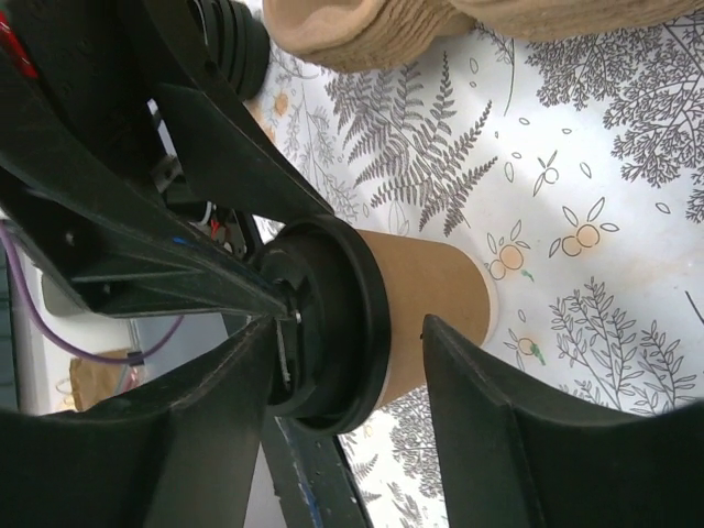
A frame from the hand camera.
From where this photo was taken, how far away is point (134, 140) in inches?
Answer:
Its depth is about 7.0 inches.
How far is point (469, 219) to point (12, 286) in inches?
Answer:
It's about 103.2 inches.
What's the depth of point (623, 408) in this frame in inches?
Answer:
About 6.9 inches.
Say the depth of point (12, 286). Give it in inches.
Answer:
Around 84.8 inches.
